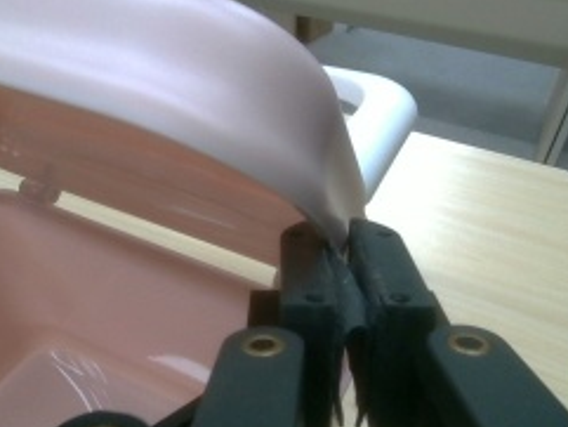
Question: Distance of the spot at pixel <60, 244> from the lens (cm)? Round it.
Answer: roughly 28 cm

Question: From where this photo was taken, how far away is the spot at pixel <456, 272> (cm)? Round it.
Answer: roughly 40 cm

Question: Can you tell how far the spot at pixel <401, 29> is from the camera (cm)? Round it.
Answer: roughly 154 cm

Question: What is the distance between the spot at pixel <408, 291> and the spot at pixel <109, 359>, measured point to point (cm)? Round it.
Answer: roughly 29 cm

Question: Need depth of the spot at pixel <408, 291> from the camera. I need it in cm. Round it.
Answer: roughly 8 cm

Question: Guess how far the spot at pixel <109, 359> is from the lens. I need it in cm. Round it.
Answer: roughly 32 cm

